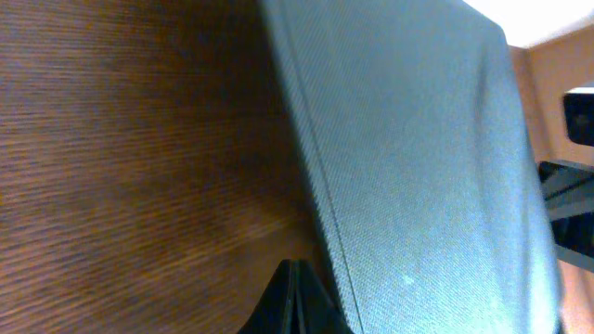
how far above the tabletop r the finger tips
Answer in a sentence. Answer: The fingertips are 2.2 inches off the tabletop.
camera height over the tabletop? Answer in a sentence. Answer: The camera is 5.3 inches above the tabletop.
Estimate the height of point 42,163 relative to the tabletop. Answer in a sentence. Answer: Measured up from the tabletop, point 42,163 is at 0.0 inches.
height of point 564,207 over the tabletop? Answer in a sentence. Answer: Relative to the tabletop, the height of point 564,207 is 3.8 inches.
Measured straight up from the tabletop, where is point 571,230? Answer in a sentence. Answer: Measured up from the tabletop, point 571,230 is at 3.7 inches.
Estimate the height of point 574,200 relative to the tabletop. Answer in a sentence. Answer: Point 574,200 is 4.0 inches above the tabletop.
